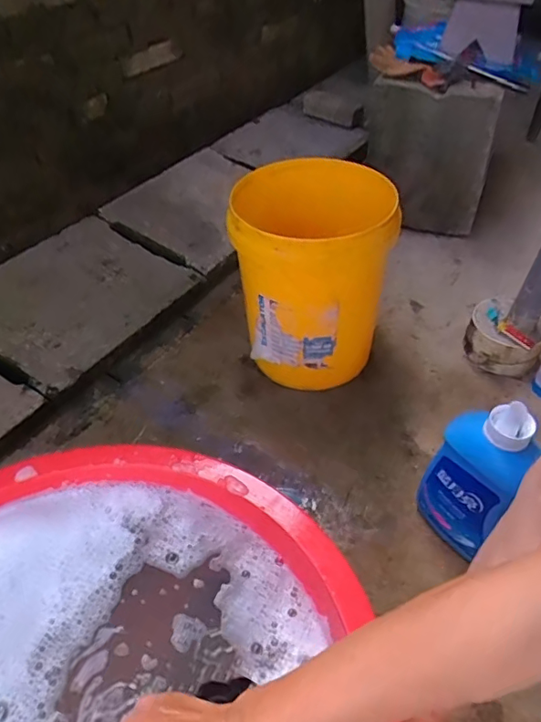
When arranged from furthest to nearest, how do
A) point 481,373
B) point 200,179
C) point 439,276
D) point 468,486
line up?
point 200,179
point 439,276
point 481,373
point 468,486

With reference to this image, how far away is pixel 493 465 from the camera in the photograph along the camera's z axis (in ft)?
2.36

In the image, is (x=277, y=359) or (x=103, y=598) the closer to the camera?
(x=103, y=598)

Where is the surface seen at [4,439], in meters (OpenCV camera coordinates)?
(-0.519, 0.155, 1.022)

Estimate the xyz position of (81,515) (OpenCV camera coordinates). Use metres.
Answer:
(-0.276, 0.226, 0.755)

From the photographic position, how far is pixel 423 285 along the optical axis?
54.65 inches

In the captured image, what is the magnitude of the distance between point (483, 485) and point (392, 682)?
496 millimetres

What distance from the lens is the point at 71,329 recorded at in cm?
119.0

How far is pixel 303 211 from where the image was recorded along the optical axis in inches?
44.45

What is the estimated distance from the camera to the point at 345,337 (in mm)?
1059

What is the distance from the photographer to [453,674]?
29.0cm

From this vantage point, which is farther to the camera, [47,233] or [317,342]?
[47,233]

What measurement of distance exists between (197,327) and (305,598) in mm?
771

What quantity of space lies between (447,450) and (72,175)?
125.3cm

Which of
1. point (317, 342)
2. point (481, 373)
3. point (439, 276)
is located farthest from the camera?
point (439, 276)

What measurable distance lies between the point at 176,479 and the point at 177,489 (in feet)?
0.07

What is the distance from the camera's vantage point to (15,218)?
1.38 metres

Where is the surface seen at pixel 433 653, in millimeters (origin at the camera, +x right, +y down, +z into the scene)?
(95, 170, 292)

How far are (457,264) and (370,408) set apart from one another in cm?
61.4

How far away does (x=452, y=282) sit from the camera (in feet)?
4.58

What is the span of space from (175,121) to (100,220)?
481 mm

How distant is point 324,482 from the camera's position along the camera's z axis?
964mm

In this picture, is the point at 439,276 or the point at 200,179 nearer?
the point at 439,276
